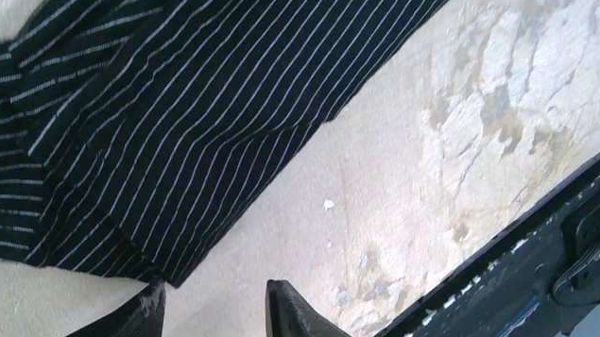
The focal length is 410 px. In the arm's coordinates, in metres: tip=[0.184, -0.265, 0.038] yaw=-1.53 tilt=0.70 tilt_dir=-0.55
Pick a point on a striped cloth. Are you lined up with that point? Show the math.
Striped cloth: at (73, 148)
Going straight down, the gripper lands at: (197, 263)
Error right in the image ≈ -0.045 m
Error up in the image ≈ 0.051 m
Image right, in the arm's axes = (cos(yaw), sin(yaw)) = (cos(-1.53), sin(-1.53)) = (0.041, -0.999)
Image up, in the arm's axes = (-sin(yaw), cos(yaw)) = (0.999, 0.041)
Move = error right × image right + error up × image up = -0.045 × (0.041, -0.999) + 0.051 × (0.999, 0.041) = (0.049, 0.047) m
New position = tip + move = (0.184, -0.265) + (0.049, 0.047) = (0.233, -0.218) m
Length of the move = √(0.049² + 0.047²) = 0.068 m
Lined up (within 0.02 m)? 0.068 ≥ 0.02, so no
